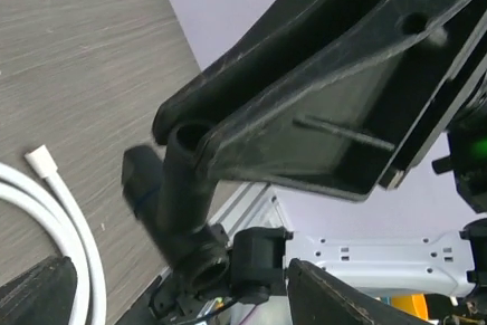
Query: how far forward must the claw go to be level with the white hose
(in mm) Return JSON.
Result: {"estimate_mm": 199}
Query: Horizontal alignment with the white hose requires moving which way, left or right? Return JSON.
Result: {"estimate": "left"}
